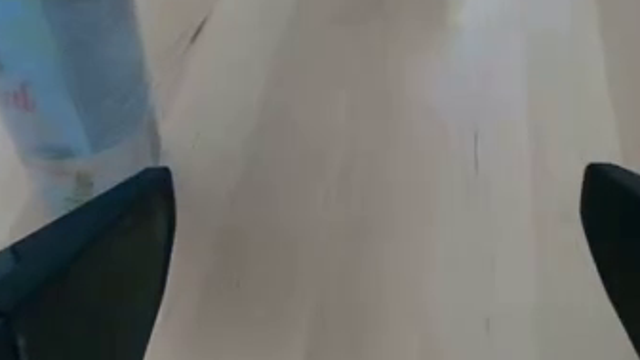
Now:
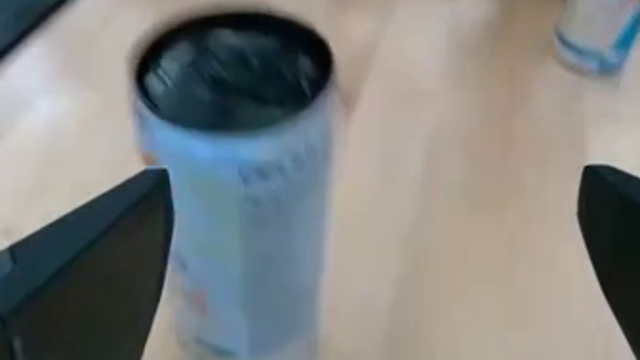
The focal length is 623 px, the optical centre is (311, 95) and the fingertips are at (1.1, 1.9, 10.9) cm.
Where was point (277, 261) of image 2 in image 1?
[90, 43]
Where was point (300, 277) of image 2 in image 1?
[115, 53]
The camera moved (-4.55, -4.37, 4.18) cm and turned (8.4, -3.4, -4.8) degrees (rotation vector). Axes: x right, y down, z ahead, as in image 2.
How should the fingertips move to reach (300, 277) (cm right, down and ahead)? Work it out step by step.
In image 1: (115, 53)
Lens distortion: small
With the camera's turn undone = (115, 53) rotated by (-8.4, 3.4, 4.8) degrees = (155, 130)
Shift in y = 130 - 277 = -147 px
Pixels from centre = 130 - 95 = 35 px
Depth = (focal length * move down - pixels from centre * move ahead) / shift = (623 * (-4.37) - 35 * 4.18) / (-147) = (-2722.51 - 146.3) / (-147) = -2868.81 / (-147) = 19.5 cm
Right of the camera = (x - centre x) * depth / focal length = (300 - 311) * 19.5 / 623 = -0.3 cm
Down from the camera = (y - centre y) * depth / focal length = (277 - 95) * 19.5 / 623 = 5.7 cm
From the fingertips = (right, down, depth) - fingertips = (-0.3, 5.7, 19.5) - (1.1, 1.9, 10.9) = (-1.4, 3.8, 8.6) cm
Between the fingers? no
